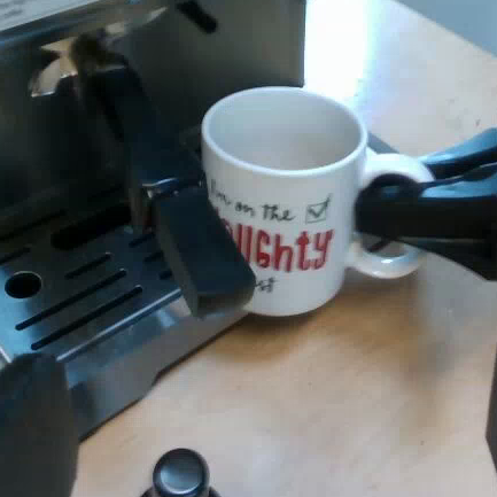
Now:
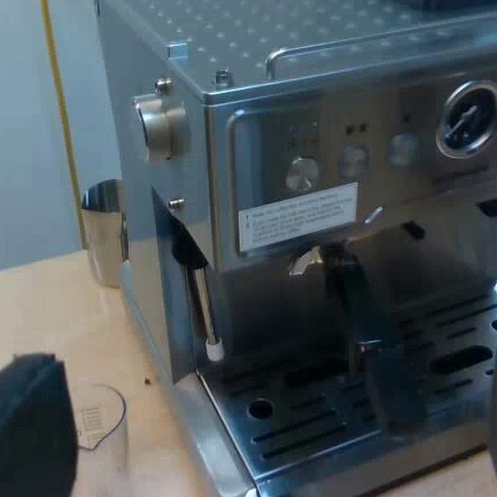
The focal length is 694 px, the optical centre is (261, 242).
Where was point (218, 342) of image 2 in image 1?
out of view
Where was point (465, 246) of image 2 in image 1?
[262, 46]
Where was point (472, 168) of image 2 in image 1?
out of view
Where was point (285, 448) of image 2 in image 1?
[62, 330]
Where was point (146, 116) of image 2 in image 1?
out of view
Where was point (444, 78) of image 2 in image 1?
out of view
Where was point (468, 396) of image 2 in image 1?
hidden
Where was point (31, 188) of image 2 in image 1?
out of view
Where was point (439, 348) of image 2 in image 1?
hidden
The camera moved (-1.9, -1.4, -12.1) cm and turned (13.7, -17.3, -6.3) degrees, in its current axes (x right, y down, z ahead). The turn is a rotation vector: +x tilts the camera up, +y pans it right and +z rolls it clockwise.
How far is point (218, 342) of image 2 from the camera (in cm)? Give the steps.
Same point in image 1: out of view, so can't triangulate
Depth by eye: about 51.1 cm
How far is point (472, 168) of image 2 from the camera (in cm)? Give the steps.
Same point in image 1: out of view, so can't triangulate
Depth by eye: about 40.2 cm
